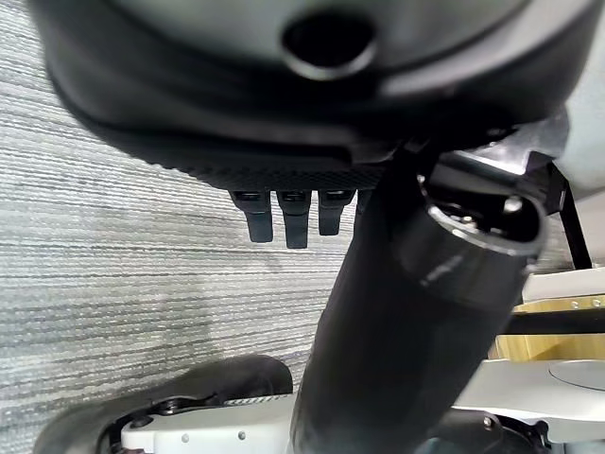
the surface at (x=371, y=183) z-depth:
8.1 centimetres
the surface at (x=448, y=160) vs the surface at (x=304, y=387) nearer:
the surface at (x=448, y=160)
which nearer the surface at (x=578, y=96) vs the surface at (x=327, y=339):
the surface at (x=327, y=339)
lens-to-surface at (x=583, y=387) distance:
16.0 centimetres
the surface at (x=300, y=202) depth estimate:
14.9 centimetres
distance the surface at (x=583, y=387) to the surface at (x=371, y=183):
18.4 centimetres
